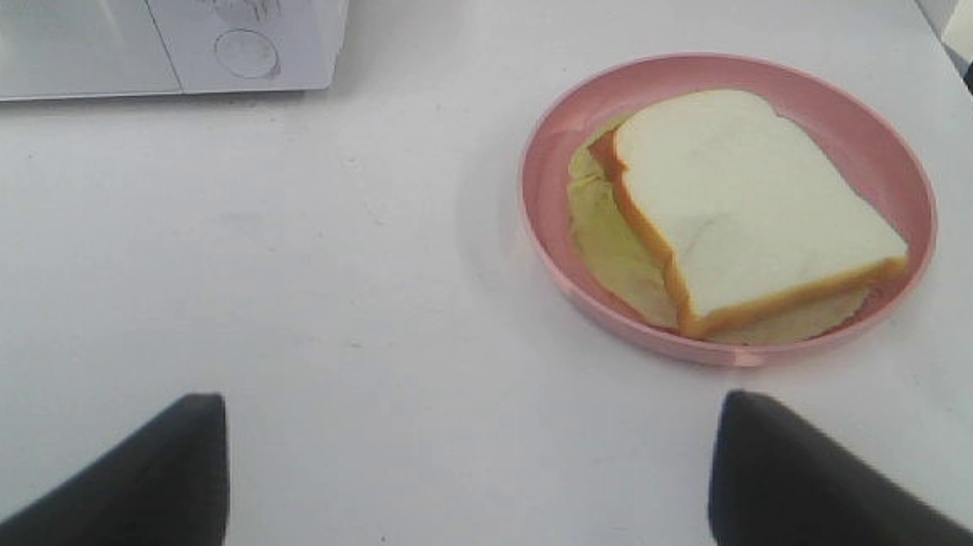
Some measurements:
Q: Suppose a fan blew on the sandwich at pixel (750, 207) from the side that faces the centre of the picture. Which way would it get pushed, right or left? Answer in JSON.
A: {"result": "right"}
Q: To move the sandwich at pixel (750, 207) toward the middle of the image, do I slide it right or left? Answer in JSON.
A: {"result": "left"}
